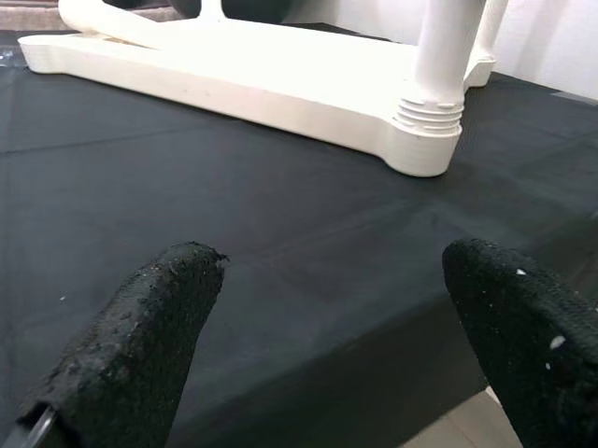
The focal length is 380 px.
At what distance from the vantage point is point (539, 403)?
0.066 metres

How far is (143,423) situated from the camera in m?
0.063

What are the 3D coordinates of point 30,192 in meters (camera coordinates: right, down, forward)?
(-0.173, -0.022, 0.240)

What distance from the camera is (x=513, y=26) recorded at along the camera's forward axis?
586mm

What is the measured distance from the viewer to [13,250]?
0.642 feet

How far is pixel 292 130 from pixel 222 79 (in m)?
0.085

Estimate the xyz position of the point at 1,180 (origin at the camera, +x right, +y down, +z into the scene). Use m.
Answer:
(-0.199, -0.031, 0.250)

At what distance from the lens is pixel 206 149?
30.8 centimetres

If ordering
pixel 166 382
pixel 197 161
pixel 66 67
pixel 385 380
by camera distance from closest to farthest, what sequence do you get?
pixel 166 382, pixel 385 380, pixel 197 161, pixel 66 67

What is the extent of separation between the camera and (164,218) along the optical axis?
22.9 cm

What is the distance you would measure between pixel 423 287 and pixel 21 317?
0.611 feet

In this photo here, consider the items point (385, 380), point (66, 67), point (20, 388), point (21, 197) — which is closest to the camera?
point (20, 388)

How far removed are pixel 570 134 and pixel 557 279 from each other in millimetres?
410

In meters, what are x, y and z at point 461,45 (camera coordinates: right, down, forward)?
(0.103, -0.118, 0.246)

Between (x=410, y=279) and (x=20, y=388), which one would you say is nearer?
(x=20, y=388)

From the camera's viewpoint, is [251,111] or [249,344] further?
[251,111]

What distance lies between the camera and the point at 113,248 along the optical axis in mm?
203

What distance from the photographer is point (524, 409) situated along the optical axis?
0.068 meters

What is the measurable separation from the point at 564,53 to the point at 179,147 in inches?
22.20

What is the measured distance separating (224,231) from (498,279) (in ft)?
0.554

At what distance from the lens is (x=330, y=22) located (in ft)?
3.005

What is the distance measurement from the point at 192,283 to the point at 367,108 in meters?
0.260

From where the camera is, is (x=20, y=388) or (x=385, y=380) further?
(x=385, y=380)
